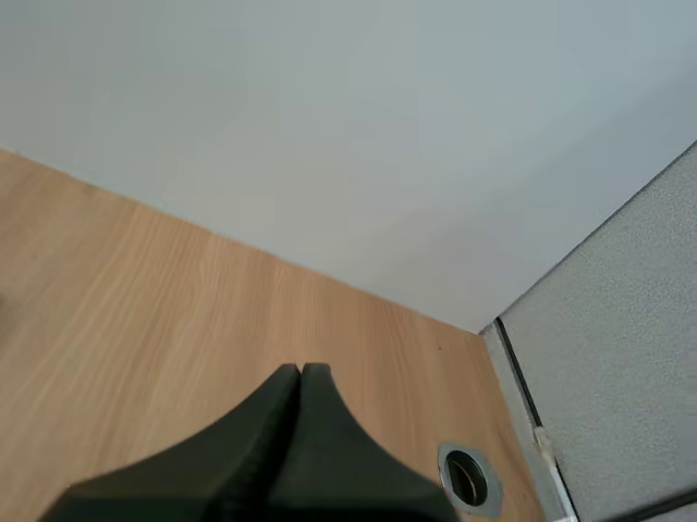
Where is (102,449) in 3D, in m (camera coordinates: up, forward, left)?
(-0.128, 0.289, 0.172)

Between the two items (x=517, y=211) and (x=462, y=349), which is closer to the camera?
(x=517, y=211)

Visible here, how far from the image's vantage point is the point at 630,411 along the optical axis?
42.8 cm

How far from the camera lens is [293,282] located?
50.9cm

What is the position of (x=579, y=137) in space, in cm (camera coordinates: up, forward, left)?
(13.1, 42.7, -23.3)

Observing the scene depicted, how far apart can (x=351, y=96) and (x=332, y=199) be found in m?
0.117

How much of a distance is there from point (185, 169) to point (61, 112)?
0.119m

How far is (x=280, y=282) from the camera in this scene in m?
0.498

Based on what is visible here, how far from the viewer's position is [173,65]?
0.369 metres

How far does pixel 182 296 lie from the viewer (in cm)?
41.2

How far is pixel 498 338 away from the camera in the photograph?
23.85 inches

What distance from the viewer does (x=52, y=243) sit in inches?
14.82

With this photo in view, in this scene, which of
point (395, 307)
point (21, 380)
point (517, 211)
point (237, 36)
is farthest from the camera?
point (395, 307)

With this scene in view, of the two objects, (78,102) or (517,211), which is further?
(517,211)

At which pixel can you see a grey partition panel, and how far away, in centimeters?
(621,359), 45.0 centimeters

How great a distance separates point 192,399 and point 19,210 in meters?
0.238

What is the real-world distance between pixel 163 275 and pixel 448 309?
374 mm

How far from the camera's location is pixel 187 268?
439mm
